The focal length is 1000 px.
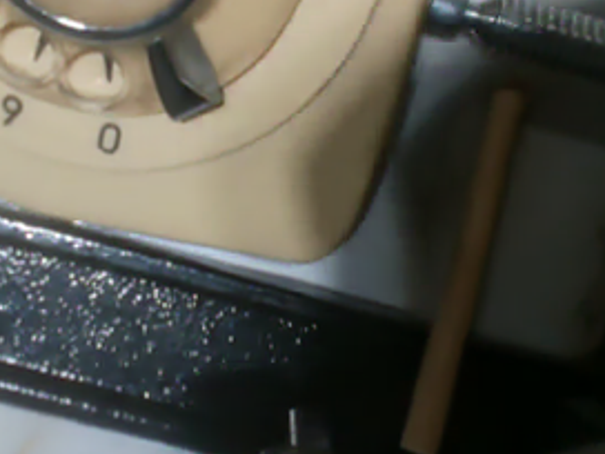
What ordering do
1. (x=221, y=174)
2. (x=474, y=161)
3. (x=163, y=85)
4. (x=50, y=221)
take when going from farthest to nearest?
(x=474, y=161) > (x=50, y=221) > (x=221, y=174) > (x=163, y=85)

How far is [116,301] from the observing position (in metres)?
0.250

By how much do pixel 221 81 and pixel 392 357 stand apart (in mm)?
94

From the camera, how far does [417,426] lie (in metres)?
0.245

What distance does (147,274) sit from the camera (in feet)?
0.815

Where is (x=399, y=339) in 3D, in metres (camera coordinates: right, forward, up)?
(0.025, 0.259, -0.029)

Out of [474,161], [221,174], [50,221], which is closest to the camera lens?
[221,174]

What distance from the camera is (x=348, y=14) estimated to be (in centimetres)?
19.5

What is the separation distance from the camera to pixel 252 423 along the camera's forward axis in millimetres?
255

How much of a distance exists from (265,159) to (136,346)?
0.224 feet

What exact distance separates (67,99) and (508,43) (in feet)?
0.372

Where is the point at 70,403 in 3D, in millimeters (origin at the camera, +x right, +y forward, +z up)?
(-58, 249, -44)

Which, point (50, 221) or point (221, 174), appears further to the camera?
point (50, 221)

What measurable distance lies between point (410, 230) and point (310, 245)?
0.051 m

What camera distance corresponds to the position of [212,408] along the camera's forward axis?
0.254 m

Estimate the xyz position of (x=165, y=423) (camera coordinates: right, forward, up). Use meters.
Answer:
(-0.034, 0.252, -0.049)

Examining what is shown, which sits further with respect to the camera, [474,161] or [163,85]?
[474,161]

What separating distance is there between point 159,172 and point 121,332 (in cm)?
5.6

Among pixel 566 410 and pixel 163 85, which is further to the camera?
pixel 566 410

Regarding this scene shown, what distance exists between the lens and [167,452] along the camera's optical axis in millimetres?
261

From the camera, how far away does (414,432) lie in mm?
244

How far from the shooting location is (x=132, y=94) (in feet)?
0.657

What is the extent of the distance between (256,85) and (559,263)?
4.45 inches
